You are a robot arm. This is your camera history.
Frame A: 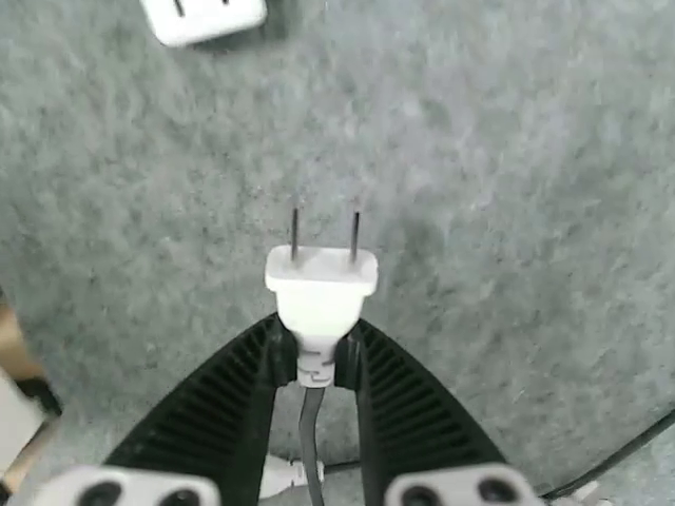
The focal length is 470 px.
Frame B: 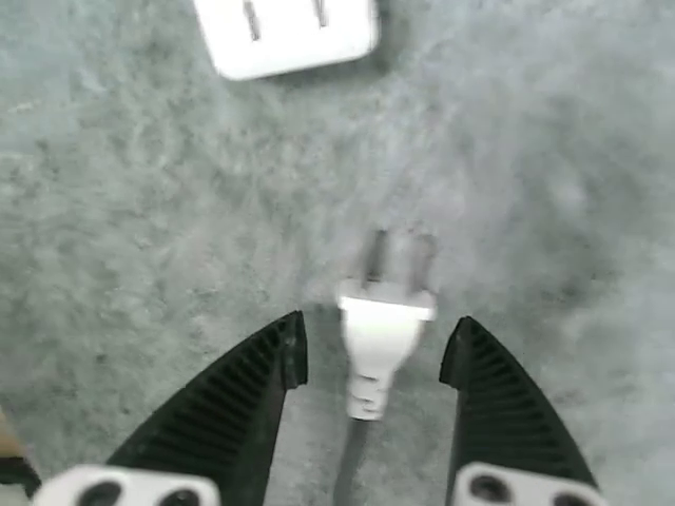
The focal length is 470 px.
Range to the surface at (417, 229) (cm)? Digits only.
12.5

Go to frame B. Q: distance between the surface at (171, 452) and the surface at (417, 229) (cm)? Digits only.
7.7

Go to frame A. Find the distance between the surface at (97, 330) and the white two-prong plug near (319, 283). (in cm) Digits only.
11.8

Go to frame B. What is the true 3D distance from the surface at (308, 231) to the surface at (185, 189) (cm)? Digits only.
3.2

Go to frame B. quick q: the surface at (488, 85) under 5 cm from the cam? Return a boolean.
False

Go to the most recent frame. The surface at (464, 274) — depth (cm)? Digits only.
13.1

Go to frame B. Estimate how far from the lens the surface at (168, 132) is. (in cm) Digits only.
11.1

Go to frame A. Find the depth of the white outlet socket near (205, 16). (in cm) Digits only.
12.6

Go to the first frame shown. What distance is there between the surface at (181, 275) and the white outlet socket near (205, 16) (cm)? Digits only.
9.1

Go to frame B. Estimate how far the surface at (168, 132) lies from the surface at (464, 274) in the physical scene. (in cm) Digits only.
8.4

